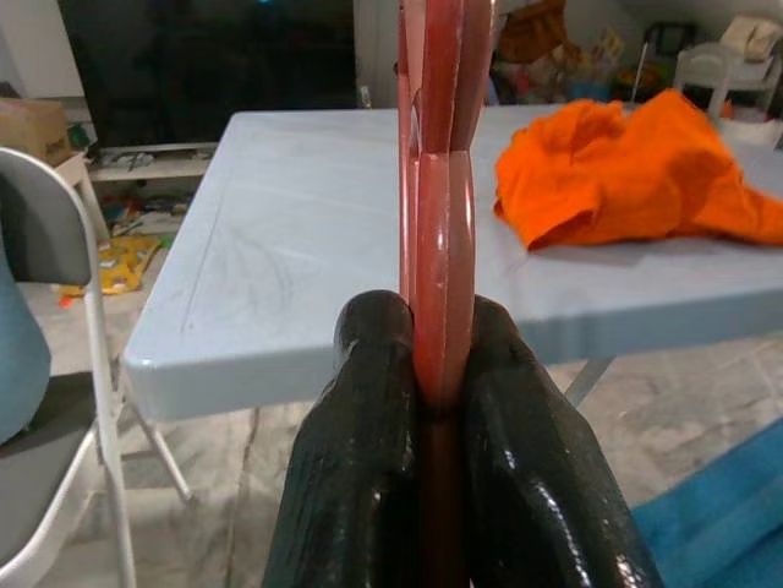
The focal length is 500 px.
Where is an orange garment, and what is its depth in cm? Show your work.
Location: (591, 177)
Opposite edges: (497, 172), (738, 167)
Apparent size = √((738 - 497)² + (172 - 167)²) = 241 px
Real size ≈ 19.1 cm
Distance = focal length · real size / apparent size = 500 · 19.1 / 241 = 39.6 cm
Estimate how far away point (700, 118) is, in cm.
42.3
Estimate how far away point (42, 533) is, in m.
0.563
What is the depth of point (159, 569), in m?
0.912
